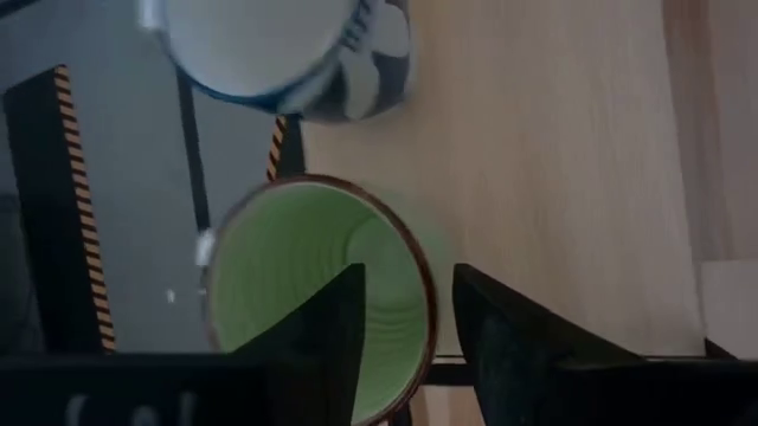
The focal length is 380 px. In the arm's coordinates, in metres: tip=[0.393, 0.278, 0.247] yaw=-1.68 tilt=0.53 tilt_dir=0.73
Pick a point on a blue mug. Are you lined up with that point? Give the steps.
Blue mug: pixel (306, 58)
Spot straight below the gripper: (480, 251)
Error right in the image ≈ -0.034 m
Error up in the image ≈ 0.069 m
Image right, in the arm's axes = (cos(yaw), sin(yaw)) = (cos(-1.68), sin(-1.68)) = (-0.109, -0.994)
Image up, in the arm's axes = (-sin(yaw), cos(yaw)) = (0.994, -0.109)
Move = error right × image right + error up × image up = -0.034 × (-0.109, -0.994) + 0.069 × (0.994, -0.109) = (0.072, 0.026) m
Target = tip + move = (0.393, 0.278) + (0.072, 0.026) = (0.465, 0.304) m
Distance to move = √(0.072² + 0.026²) = 0.077 m
Lined up (within 0.02 m)? 0.077 ≥ 0.02, so no
